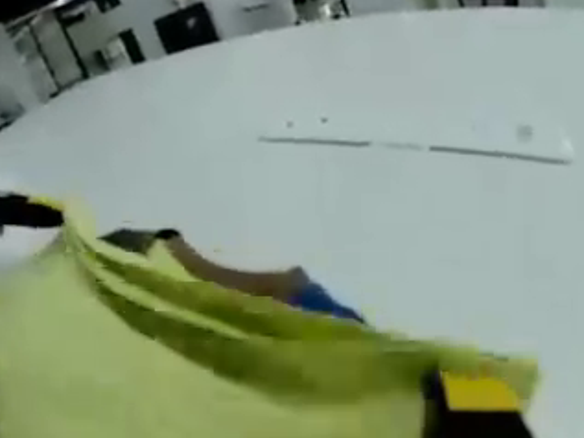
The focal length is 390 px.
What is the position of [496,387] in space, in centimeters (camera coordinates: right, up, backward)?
(6.1, -4.7, -9.3)

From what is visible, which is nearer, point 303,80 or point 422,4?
point 303,80

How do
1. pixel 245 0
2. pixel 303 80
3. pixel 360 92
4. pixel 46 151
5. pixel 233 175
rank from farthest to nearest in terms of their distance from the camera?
1. pixel 245 0
2. pixel 46 151
3. pixel 303 80
4. pixel 360 92
5. pixel 233 175

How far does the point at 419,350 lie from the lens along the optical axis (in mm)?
147

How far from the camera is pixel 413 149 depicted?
29.9 cm

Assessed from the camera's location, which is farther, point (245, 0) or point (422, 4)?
point (245, 0)

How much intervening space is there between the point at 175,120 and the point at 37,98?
5.92 m

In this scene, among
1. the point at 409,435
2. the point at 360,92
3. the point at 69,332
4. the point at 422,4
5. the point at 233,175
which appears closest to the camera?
the point at 409,435

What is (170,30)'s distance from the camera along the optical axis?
7.783ft

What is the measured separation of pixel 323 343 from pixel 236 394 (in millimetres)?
45

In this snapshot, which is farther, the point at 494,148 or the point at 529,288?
the point at 494,148

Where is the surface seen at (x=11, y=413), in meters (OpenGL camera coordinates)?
(-0.152, -0.118, -0.159)

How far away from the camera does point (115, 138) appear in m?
0.55

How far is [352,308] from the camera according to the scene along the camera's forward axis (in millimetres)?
193

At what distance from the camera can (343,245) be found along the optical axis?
0.23 meters

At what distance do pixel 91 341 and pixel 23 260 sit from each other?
178 mm

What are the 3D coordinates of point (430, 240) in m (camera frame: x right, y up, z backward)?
(0.081, -0.013, -0.217)

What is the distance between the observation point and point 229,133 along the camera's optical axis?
0.43m

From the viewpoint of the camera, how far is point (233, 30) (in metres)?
2.53

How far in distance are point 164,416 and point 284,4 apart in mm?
2870

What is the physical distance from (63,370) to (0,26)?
21.402 feet

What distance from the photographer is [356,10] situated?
77.84 inches

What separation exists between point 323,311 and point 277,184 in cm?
14.8
